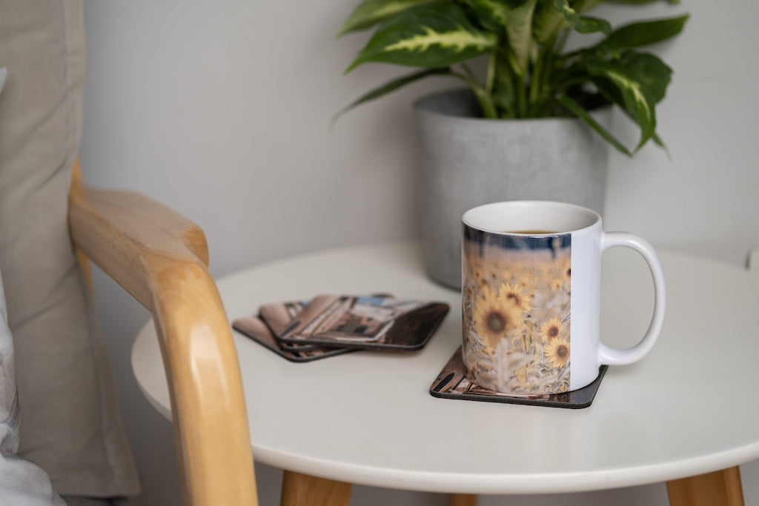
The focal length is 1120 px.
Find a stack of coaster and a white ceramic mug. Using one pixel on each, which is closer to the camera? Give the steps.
Stack of coaster: pixel (343, 324), depth ≈ 75.2 cm
White ceramic mug: pixel (542, 296), depth ≈ 63.7 cm
Depths: 63.7 < 75.2
Closer to the camera: white ceramic mug
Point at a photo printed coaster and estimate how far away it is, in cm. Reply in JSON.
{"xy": [474, 392], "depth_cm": 65.8}
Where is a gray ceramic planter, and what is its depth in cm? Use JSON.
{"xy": [496, 169], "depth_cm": 80.5}
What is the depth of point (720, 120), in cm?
91.8
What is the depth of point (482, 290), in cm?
64.8
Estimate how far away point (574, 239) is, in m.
0.637
